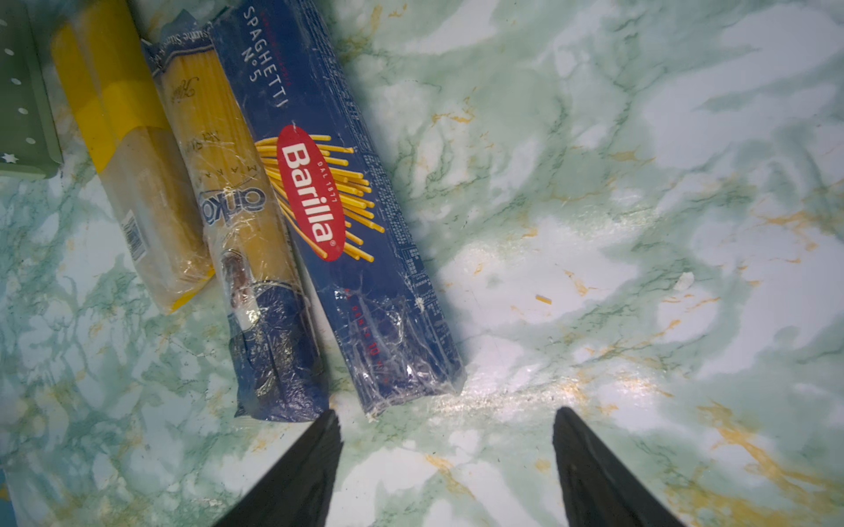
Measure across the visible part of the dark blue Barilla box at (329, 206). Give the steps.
Physical size ~ 6.7 cm
Opposite edges: (289, 223), (388, 182)
Size in pixels = sqrt((388 - 289)**2 + (223 - 182)**2) = 107 px
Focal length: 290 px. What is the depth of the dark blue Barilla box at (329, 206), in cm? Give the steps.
Depth = focal length * physical size / size in pixels = 290 * 6.7 / 107 = 18.2 cm
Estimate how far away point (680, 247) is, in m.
0.16
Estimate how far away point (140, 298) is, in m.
0.30
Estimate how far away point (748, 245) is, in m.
0.15
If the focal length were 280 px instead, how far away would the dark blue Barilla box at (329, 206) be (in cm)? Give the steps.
Depth = focal length * physical size / size in pixels = 280 * 6.7 / 107 = 17.5 cm
